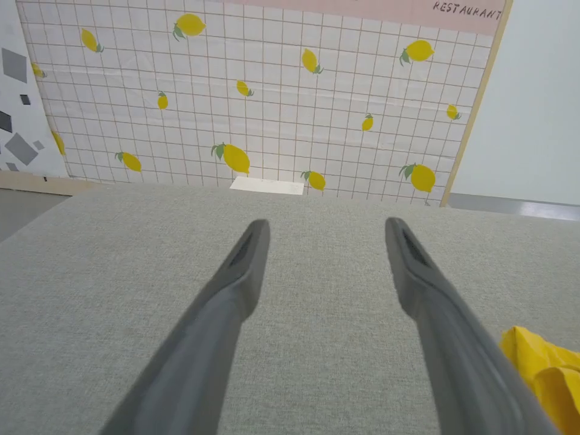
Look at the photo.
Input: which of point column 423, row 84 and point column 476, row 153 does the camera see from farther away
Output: point column 476, row 153
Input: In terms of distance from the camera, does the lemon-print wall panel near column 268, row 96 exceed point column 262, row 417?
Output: yes
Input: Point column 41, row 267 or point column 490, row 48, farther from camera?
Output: point column 490, row 48
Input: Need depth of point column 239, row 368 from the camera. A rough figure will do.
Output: 203mm
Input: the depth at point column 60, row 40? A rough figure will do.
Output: 801mm
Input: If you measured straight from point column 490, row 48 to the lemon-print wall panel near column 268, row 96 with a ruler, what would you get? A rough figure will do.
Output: 602mm
